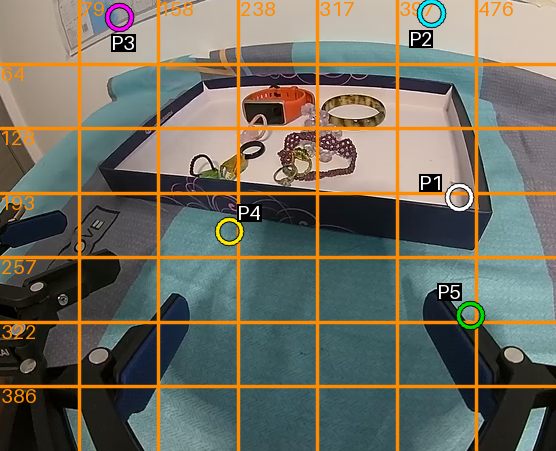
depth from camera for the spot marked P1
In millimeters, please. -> 166mm
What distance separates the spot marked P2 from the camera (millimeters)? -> 242mm
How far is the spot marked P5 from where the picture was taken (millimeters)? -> 115mm
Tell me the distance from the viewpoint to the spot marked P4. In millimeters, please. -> 185mm
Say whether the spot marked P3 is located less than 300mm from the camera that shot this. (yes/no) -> no
